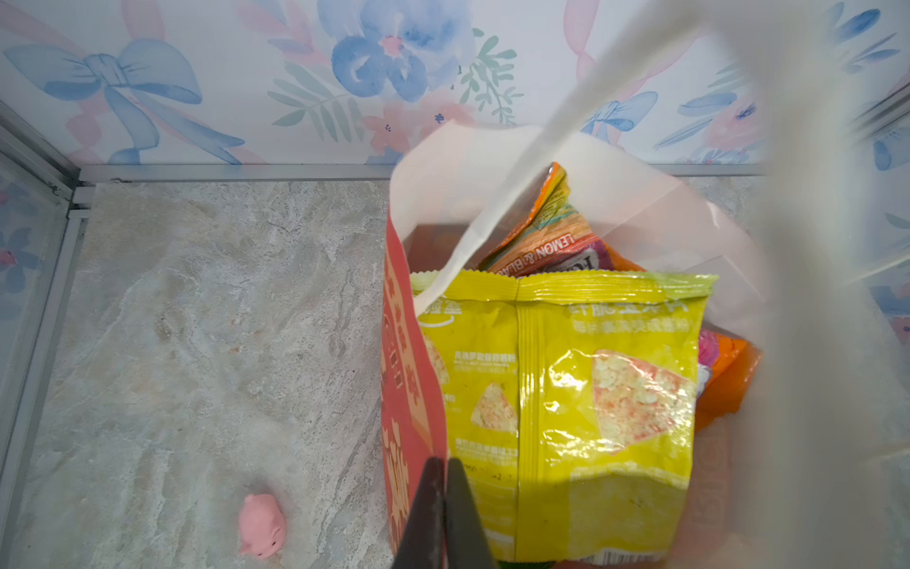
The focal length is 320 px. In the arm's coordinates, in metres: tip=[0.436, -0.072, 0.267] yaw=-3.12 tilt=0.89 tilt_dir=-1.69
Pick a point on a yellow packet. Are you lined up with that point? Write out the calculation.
Yellow packet: at (567, 394)
Going straight down, the gripper lands at: (405, 451)
Offset right in the image ≈ 0.052 m
Offset up in the image ≈ 0.024 m
Image right, in the arm's axes = (cos(yaw), sin(yaw)) = (cos(-3.12), sin(-3.12)) = (-1.000, -0.022)
Image up, in the arm's axes = (-sin(yaw), cos(yaw)) = (0.022, -1.000)
Move = offset right × image right + offset up × image up = 0.052 × (-1.000, -0.022) + 0.024 × (0.022, -1.000) = (-0.051, -0.025) m
New position = tip + move = (0.436, -0.072) + (-0.051, -0.025) = (0.385, -0.097) m
Length of the move = √((-0.051)² + (-0.025)²) = 0.057 m
Lined up (within 0.02 m)? 0.057 ≥ 0.02, so no
